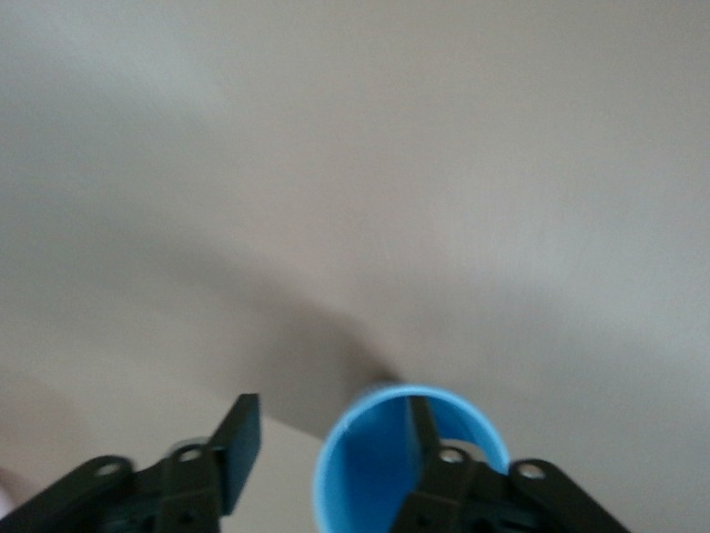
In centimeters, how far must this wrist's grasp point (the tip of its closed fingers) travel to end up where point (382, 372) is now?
11.5

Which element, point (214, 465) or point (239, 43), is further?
point (239, 43)

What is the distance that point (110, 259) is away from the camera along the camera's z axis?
252 mm

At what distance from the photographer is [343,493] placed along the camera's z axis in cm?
21.7

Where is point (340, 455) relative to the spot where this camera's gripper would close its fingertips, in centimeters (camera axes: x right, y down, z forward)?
(0.0, 4.1, 7.5)

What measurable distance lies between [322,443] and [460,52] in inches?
10.01

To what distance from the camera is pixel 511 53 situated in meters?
0.242

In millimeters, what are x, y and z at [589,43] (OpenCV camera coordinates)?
(132, -130, 243)

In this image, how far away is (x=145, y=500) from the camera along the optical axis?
0.104 metres

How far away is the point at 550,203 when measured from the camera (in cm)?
26.0

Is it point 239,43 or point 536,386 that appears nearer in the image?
point 239,43

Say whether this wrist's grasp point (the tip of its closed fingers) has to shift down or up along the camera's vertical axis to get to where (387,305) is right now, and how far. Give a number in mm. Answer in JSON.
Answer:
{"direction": "up", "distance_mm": 41}

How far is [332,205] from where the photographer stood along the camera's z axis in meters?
0.253

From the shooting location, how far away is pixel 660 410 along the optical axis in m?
0.293

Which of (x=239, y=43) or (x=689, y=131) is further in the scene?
(x=689, y=131)

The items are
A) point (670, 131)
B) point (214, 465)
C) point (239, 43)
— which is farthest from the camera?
point (670, 131)

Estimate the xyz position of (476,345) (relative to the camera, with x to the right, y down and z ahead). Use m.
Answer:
(0.076, 0.048, 0.276)

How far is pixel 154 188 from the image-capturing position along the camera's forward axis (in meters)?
0.245

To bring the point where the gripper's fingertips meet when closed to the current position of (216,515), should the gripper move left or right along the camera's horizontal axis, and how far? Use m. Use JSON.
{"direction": "left", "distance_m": 0.018}

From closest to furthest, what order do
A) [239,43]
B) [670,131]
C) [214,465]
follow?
1. [214,465]
2. [239,43]
3. [670,131]

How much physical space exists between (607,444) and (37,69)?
419mm

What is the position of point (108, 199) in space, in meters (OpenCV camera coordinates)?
(-0.144, -0.041, 0.245)

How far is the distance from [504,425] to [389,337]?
0.334 ft

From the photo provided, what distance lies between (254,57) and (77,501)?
0.718 ft

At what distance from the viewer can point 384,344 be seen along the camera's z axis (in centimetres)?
27.3

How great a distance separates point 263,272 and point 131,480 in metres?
0.160

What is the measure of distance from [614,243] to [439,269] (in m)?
0.111
